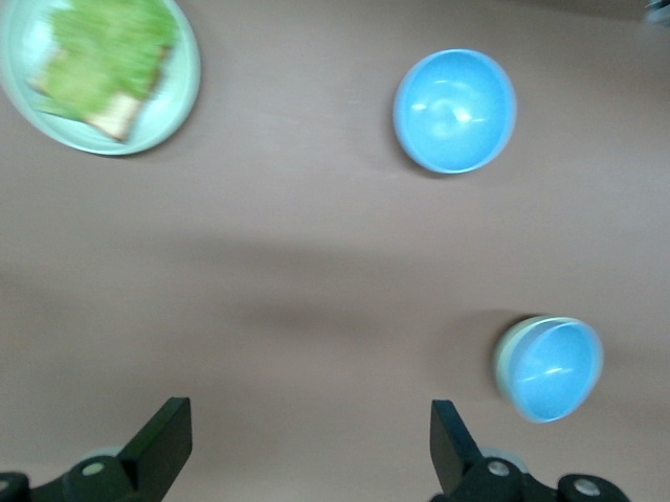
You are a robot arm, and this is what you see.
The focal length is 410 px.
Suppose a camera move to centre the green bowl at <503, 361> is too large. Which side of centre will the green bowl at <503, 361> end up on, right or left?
left
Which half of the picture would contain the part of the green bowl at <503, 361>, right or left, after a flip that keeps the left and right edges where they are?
right
